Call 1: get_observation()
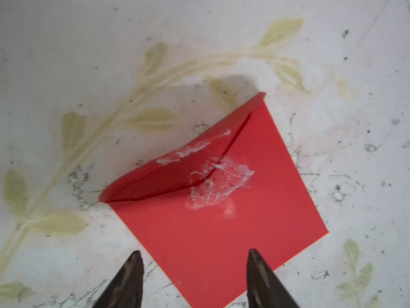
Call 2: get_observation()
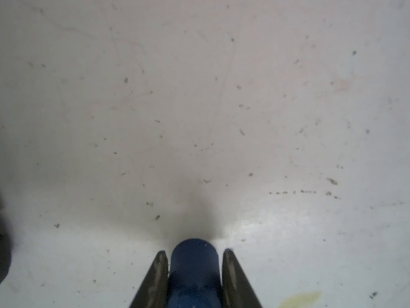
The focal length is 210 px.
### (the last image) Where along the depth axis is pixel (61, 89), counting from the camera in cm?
8.3 centimetres

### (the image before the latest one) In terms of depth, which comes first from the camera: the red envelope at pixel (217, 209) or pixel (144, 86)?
pixel (144, 86)

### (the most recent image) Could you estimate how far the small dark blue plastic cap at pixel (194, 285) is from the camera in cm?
8.5 centimetres

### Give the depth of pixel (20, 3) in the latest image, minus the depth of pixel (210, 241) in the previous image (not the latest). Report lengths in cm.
-6.9 centimetres

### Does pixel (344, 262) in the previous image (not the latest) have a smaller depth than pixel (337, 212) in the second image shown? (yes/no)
no

